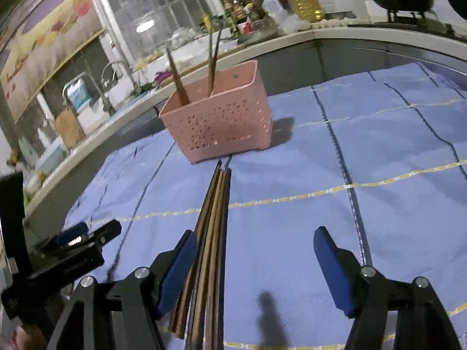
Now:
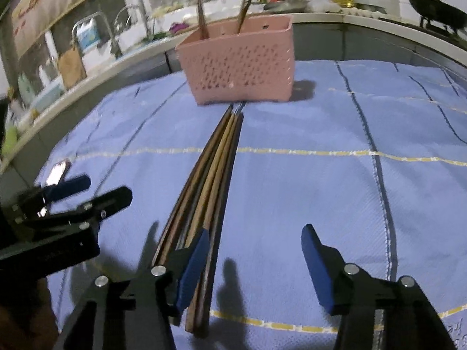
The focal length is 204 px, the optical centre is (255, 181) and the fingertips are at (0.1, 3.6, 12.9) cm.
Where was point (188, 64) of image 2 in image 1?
[174, 130]
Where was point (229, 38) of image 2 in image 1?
[203, 101]
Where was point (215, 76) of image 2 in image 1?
[199, 137]
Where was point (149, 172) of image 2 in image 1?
[159, 235]
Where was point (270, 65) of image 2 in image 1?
[244, 119]
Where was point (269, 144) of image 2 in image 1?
[256, 196]
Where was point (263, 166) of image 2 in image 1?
[252, 219]
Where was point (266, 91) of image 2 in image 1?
[247, 143]
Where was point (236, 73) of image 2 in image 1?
[217, 131]
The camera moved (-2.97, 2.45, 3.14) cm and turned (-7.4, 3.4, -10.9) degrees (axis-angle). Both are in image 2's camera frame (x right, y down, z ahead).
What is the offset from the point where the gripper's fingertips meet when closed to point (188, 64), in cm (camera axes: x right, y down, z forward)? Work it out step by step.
Same point in image 1: (174, 130)
Lens distortion: too large to triangulate
Depth by eye: about 24.8 cm
Right of the camera: about -9.6 cm
Down from the camera: about -16.8 cm
From the fingertips = (right, down, depth) - fingertips = (-9.6, -16.8, 24.8) - (0.1, 3.6, 12.9) = (-9.7, -20.4, 11.9) cm
Between the fingers? no
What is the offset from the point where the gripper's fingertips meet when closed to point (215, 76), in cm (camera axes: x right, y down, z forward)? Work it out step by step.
Same point in image 1: (199, 137)
Lens distortion: too large to triangulate
Depth by eye: about 25.9 cm
Right of the camera: about -5.6 cm
Down from the camera: about -15.0 cm
From the fingertips = (right, down, depth) - fingertips = (-5.6, -15.0, 25.9) - (0.1, 3.6, 12.9) = (-5.7, -18.6, 13.0) cm
Between the fingers? no
